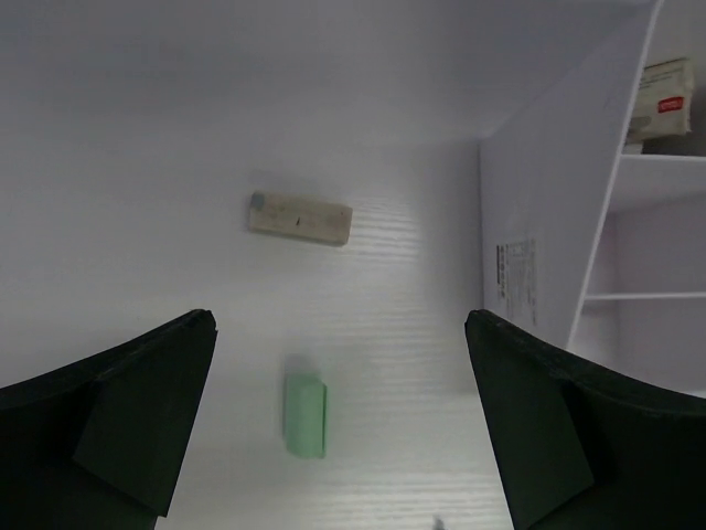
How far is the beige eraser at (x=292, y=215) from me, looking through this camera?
Close to 23.2 cm.
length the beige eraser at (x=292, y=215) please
Roughly 5.4 cm at its longest.
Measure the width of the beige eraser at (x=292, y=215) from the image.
Roughly 2.2 cm.
